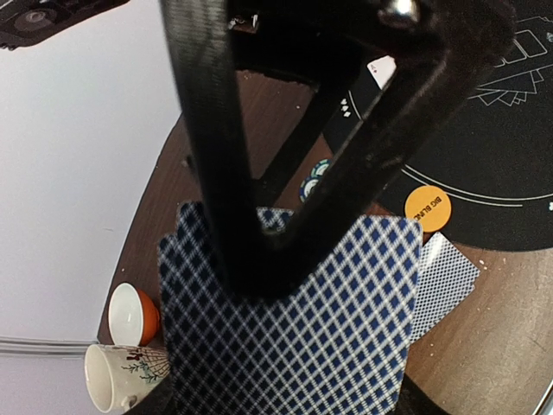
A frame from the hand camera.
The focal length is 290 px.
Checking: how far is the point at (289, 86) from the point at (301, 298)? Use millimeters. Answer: 417 mm
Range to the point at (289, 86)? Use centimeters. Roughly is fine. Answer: 42 cm
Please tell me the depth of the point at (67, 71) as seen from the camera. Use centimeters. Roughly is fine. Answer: 36 cm
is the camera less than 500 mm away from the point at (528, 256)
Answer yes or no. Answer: yes
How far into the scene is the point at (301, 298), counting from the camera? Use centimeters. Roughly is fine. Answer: 6 cm
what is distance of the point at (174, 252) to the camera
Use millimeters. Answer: 63 mm
